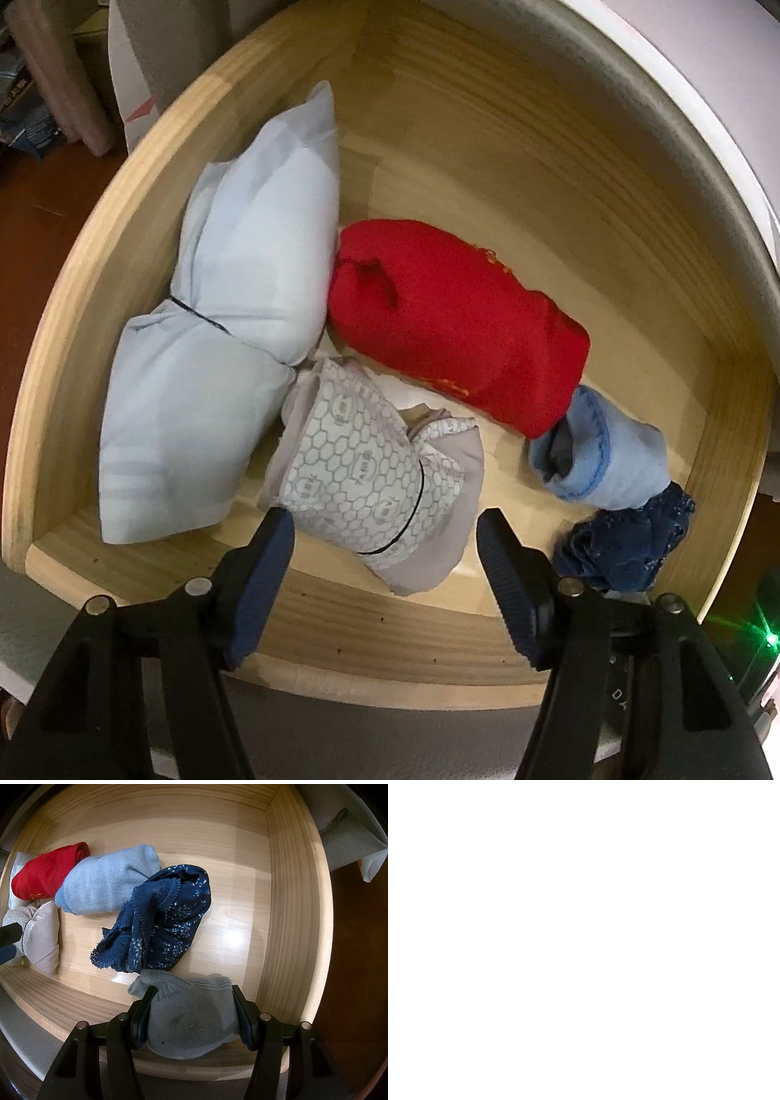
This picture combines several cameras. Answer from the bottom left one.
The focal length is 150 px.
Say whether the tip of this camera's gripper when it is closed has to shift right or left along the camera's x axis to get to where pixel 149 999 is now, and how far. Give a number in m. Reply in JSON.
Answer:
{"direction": "left", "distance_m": 0.028}

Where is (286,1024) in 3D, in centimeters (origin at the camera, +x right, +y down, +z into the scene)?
(5.4, 4.5, 6.7)

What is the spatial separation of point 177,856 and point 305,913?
4.49 inches

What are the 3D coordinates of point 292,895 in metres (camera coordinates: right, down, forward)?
(0.076, -0.041, 0.091)

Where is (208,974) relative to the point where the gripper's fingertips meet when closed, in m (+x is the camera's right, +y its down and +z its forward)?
(0.011, -0.015, -0.007)

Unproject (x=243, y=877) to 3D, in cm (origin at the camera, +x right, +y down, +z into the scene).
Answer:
(4.5, -6.4, 11.9)

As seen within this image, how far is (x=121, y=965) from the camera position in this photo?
85 mm

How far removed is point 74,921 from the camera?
0.386 feet

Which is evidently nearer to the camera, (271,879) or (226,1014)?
(226,1014)

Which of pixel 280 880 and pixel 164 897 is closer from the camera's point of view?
pixel 164 897

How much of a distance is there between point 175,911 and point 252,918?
69 millimetres

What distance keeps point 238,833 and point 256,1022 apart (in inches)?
6.39

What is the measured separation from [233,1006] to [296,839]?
0.445 feet

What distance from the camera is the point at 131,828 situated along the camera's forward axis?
0.359 feet

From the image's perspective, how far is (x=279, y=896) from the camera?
10.9 cm

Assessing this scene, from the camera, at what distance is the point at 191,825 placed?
0.111 meters

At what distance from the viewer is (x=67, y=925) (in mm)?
117

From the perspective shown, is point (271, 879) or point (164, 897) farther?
point (271, 879)

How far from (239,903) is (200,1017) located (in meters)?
0.095

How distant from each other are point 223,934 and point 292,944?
56mm

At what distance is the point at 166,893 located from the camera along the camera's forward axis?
0.279 feet

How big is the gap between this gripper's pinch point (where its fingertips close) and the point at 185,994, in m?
0.042

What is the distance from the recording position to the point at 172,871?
8.9 centimetres

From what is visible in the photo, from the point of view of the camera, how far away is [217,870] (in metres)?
0.118
